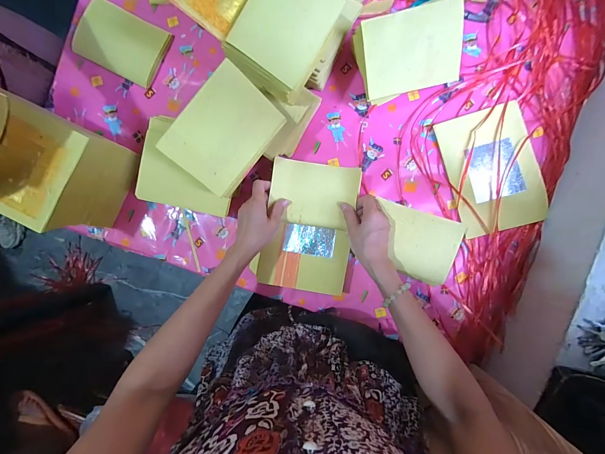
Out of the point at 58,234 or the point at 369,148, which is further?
the point at 58,234

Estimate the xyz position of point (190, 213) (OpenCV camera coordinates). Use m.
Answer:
(-0.224, -0.027, 0.576)

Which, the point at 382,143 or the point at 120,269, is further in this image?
the point at 120,269

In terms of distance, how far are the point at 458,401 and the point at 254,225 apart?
35.7 centimetres

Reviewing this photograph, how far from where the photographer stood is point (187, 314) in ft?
1.266

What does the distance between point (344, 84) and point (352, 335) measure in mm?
472

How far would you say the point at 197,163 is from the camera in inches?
16.94

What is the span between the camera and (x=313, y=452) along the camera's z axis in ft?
0.808

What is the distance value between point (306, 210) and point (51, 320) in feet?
4.322

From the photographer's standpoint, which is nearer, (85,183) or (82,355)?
(85,183)

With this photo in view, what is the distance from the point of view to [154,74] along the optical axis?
0.565 meters

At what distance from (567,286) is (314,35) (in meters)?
0.562

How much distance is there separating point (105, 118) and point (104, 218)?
20.0 centimetres

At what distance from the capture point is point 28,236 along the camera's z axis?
1319mm

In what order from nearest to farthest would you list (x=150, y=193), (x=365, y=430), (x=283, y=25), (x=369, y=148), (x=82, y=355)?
(x=365, y=430) → (x=283, y=25) → (x=150, y=193) → (x=369, y=148) → (x=82, y=355)

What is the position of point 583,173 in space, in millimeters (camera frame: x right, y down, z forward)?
(504, -95, 514)

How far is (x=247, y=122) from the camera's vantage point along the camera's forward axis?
0.433 meters

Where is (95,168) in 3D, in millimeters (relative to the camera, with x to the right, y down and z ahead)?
(-337, -95, 467)

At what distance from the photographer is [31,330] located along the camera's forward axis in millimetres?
1140

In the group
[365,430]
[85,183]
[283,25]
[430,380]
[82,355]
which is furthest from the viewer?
[82,355]

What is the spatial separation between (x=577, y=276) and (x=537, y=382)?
0.180 metres

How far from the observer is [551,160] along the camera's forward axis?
56.3cm

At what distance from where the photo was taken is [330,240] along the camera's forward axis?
20.99 inches
